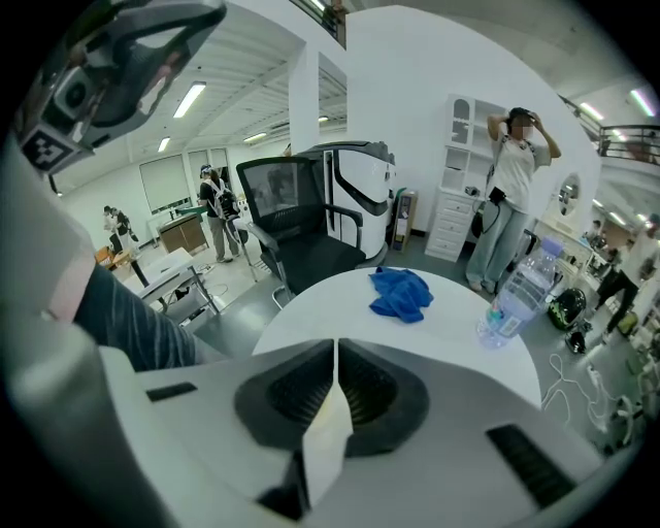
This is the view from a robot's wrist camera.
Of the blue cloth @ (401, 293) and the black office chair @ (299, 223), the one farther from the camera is the black office chair.
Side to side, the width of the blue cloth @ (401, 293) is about 4.1 inches.
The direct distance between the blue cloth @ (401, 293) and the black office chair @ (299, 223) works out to 34.0 inches.
